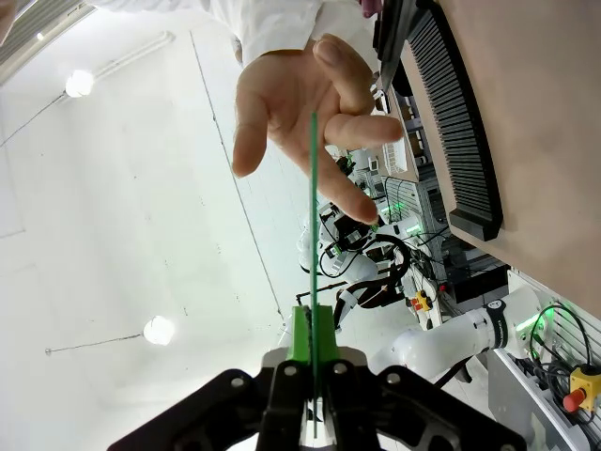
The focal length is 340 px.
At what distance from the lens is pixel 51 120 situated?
4608 mm

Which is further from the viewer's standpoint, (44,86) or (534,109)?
(44,86)

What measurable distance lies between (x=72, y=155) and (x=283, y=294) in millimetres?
4521

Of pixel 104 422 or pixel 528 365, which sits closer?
pixel 528 365

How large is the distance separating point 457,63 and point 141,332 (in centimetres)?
649.0

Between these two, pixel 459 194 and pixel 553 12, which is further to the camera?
pixel 459 194

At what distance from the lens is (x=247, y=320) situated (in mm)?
5802

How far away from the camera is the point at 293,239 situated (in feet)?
18.45

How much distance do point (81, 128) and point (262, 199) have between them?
11.498ft

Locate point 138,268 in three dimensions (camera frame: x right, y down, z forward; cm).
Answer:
(-287.2, 61.0, 540.8)

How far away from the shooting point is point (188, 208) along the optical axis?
208.79 inches

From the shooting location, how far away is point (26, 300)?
4159mm

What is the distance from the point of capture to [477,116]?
0.52 metres

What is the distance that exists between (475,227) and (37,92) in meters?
6.75

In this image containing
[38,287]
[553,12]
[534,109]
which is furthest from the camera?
[38,287]

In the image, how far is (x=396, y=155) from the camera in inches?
71.42

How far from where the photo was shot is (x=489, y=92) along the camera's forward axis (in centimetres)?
45.9

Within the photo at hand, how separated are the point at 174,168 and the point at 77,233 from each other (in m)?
2.21

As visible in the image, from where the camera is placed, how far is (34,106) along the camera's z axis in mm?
4351

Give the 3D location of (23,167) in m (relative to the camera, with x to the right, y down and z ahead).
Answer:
(-5.189, -1.217, 4.625)

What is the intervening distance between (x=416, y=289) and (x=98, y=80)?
5787mm

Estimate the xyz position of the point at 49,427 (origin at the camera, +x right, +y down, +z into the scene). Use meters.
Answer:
(-3.871, 2.956, 3.452)

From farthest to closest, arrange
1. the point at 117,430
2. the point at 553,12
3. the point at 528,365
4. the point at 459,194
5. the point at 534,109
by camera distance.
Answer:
1. the point at 117,430
2. the point at 528,365
3. the point at 459,194
4. the point at 534,109
5. the point at 553,12
